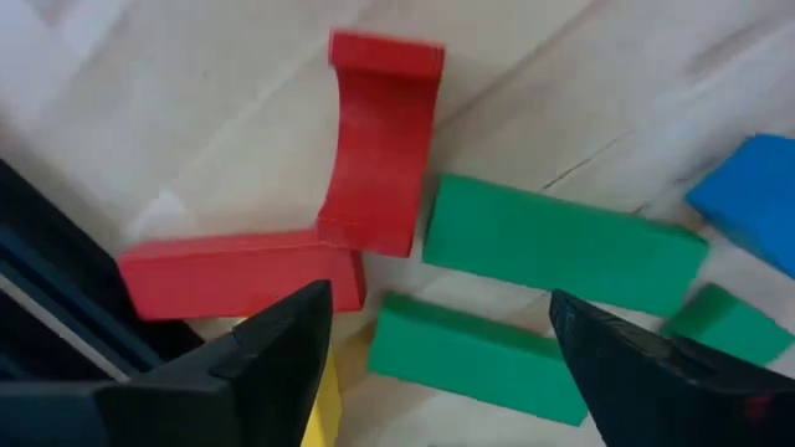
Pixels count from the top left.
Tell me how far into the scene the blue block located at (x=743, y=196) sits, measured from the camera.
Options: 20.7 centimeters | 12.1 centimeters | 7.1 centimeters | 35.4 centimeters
12.1 centimeters
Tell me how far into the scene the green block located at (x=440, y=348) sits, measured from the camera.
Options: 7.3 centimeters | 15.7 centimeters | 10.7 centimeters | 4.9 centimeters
15.7 centimeters
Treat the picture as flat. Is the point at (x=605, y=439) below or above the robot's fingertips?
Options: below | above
below
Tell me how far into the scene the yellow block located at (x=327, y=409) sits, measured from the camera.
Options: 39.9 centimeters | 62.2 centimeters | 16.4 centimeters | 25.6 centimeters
16.4 centimeters
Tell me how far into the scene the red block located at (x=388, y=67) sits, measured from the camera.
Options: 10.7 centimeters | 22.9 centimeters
10.7 centimeters
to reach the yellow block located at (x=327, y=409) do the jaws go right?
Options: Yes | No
No
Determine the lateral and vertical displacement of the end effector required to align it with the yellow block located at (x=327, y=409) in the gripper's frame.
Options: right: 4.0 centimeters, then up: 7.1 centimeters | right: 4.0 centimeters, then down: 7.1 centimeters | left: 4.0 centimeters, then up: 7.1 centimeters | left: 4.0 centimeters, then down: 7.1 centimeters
left: 4.0 centimeters, then down: 7.1 centimeters
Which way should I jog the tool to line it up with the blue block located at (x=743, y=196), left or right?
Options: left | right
right
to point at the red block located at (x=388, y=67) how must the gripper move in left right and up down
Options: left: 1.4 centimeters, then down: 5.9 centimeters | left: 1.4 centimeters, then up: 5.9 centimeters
left: 1.4 centimeters, then up: 5.9 centimeters
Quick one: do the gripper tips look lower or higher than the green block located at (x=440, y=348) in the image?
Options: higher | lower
higher
